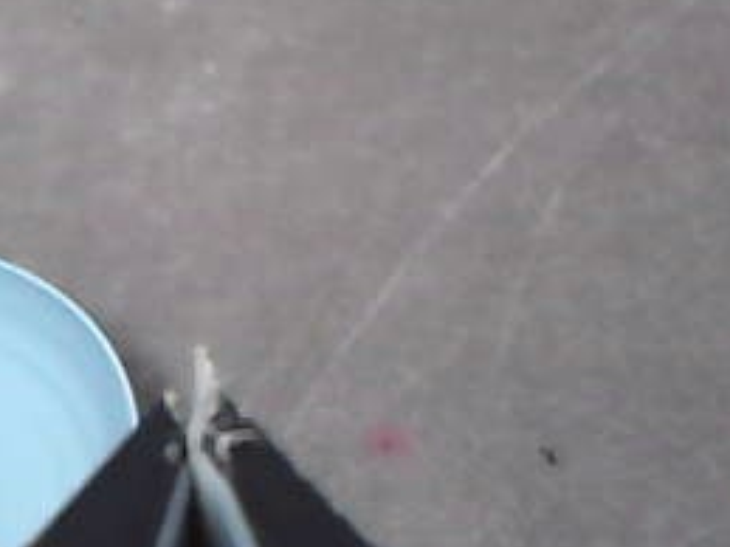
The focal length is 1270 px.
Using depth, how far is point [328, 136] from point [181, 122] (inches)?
Roughly 2.1 in.

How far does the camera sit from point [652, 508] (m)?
It's about 0.293 m away.

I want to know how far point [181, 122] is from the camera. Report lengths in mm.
Approximately 438 mm.

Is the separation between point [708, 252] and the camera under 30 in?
Yes.

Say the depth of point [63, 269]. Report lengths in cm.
It's about 37.3 cm away.

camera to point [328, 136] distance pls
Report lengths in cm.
Depth: 42.4 cm.

